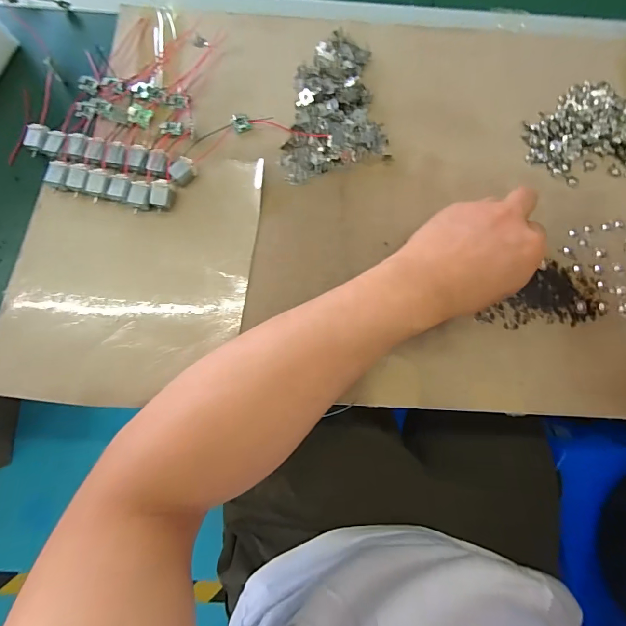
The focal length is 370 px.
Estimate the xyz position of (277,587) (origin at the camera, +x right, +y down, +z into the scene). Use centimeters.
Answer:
(-3.6, 27.2, 39.5)

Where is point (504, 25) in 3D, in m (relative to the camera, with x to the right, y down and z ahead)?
(0.219, -0.330, 0.394)

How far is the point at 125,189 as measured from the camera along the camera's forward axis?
12.83 inches

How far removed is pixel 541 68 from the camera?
38.9cm

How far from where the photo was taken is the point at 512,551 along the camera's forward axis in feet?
1.461

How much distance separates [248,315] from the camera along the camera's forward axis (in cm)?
32.9

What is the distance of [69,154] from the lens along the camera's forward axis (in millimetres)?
329

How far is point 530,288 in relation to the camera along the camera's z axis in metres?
0.343

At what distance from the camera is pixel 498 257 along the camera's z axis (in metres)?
0.259

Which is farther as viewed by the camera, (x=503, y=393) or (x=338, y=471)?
(x=338, y=471)

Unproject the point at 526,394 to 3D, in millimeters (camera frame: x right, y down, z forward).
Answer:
(186, 69, 329)

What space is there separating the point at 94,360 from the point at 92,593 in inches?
6.65

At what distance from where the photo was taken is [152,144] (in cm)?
33.7

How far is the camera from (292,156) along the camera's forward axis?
1.156 feet

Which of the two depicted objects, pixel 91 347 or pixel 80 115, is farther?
pixel 80 115

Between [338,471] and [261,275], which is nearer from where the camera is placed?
[261,275]

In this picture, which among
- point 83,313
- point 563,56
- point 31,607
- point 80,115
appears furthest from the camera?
point 563,56

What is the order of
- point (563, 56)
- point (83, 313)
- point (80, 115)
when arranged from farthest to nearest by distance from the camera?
point (563, 56), point (80, 115), point (83, 313)

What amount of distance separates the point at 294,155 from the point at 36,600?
0.366m

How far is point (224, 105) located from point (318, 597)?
17.51 inches

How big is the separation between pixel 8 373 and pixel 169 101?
291 millimetres

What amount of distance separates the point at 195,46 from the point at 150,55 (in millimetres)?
48

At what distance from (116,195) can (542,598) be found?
0.560m
